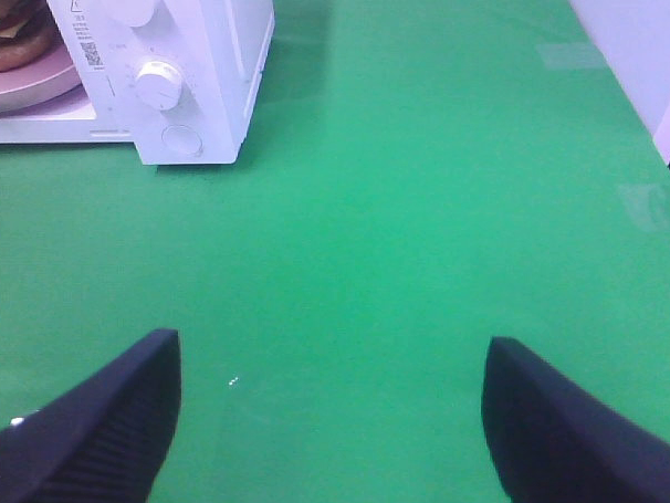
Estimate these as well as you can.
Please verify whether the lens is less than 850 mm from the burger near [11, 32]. Yes
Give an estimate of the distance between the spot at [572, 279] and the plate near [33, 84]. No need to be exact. 494 mm
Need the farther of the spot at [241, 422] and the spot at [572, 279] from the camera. The spot at [572, 279]
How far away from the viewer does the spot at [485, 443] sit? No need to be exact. 353 mm
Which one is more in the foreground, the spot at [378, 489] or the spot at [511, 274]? The spot at [378, 489]
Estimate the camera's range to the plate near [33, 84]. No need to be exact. 502 mm
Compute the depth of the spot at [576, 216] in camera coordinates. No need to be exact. 475 mm
